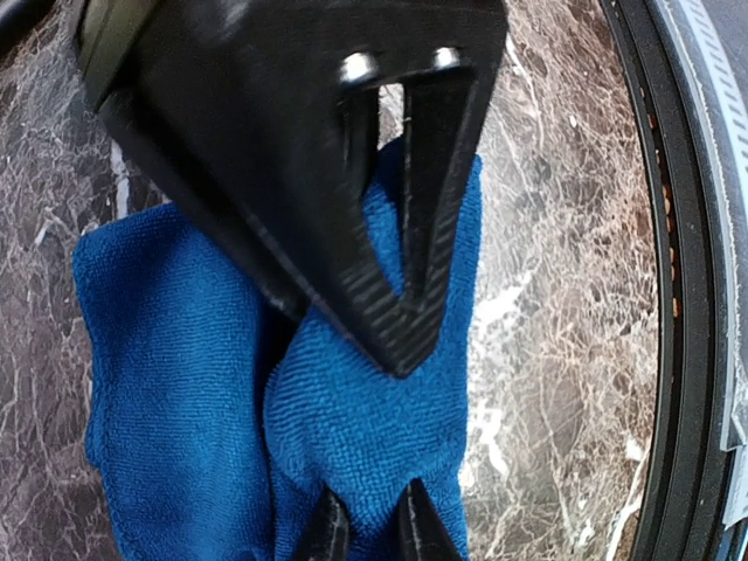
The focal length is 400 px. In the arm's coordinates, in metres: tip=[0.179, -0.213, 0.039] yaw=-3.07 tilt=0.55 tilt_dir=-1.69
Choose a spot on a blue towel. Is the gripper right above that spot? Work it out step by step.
Blue towel: pixel (219, 437)
Where the gripper would land: (362, 458)
Gap right in the image ≈ -0.041 m
Gap up in the image ≈ 0.013 m
Image right, in the arm's axes = (cos(yaw), sin(yaw)) = (cos(-3.07), sin(-3.07)) = (-0.997, -0.072)
Image up, in the arm's axes = (-sin(yaw), cos(yaw)) = (0.072, -0.997)
Move = gap right × image right + gap up × image up = -0.041 × (-0.997, -0.072) + 0.013 × (0.072, -0.997) = (0.042, -0.010) m
Target = tip + move = (0.179, -0.213) + (0.042, -0.010) = (0.221, -0.223) m
Length of the move = √(0.042² + (-0.010)²) = 0.043 m
Lined up (within 0.02 m)? 0.043 ≥ 0.02, so no
